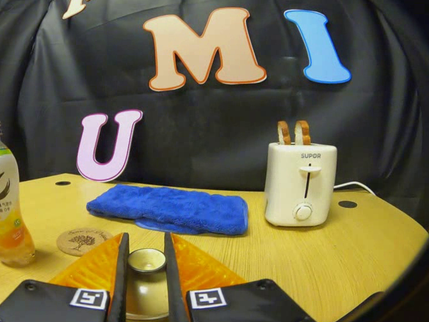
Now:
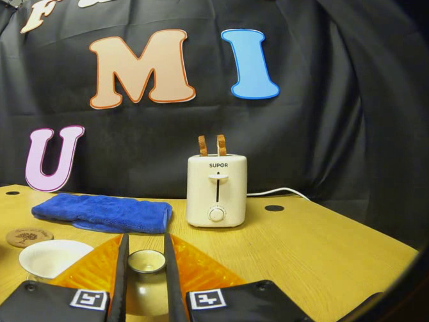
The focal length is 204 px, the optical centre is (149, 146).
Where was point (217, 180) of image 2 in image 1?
[308, 173]
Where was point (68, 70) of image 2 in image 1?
[120, 52]
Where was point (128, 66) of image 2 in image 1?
[189, 44]
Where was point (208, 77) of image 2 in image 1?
[277, 58]
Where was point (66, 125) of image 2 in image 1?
[122, 109]
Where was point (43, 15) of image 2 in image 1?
[84, 0]
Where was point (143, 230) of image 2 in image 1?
[222, 231]
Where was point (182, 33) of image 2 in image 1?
[244, 11]
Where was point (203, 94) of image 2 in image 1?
[273, 76]
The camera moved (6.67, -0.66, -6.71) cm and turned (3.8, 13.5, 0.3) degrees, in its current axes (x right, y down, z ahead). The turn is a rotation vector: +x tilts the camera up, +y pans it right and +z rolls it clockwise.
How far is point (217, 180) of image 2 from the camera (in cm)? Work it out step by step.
Match in image 1: (308, 173)
Lens distortion: too large to triangulate
Estimated depth ≈ 41.2 cm
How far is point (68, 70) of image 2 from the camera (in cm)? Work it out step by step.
Match in image 1: (120, 52)
Lens distortion: too large to triangulate
Estimated depth ≈ 81.1 cm
